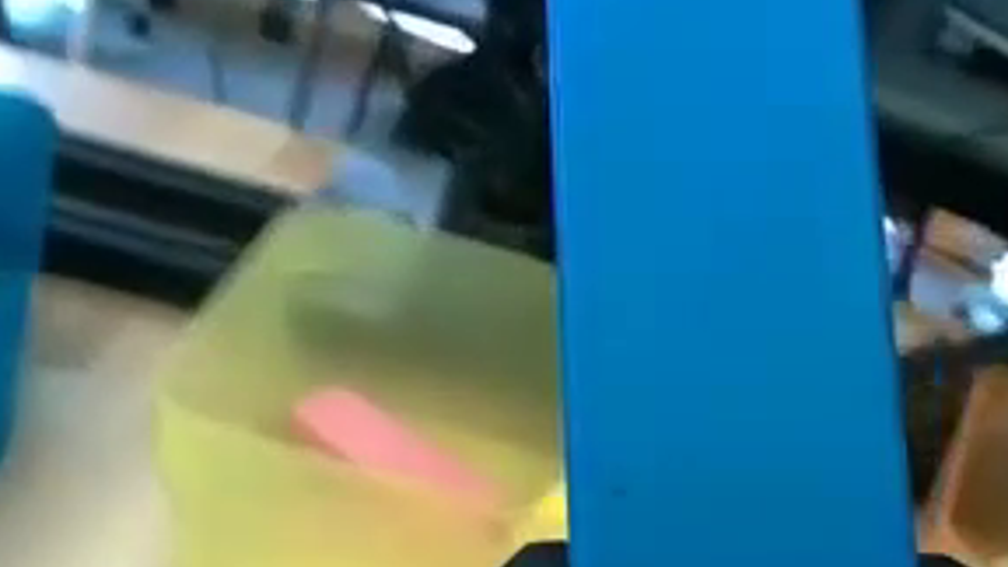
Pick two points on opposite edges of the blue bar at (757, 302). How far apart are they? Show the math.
Real size: about 2.9 cm
Opposite edges: (561, 312), (890, 296)
Apparent size = sqrt((890 - 561)^2 + (312 - 296)^2) = 329 px
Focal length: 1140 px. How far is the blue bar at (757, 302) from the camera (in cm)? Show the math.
Depth = focal length * real size / apparent size = 1140 * 2.9 / 329 = 10.0 cm
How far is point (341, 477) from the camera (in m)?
0.27
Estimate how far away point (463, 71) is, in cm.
36.1
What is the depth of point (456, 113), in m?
0.37
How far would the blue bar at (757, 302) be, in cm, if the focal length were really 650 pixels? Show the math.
Depth = focal length * real size / apparent size = 650 * 2.9 / 329 = 5.7 cm
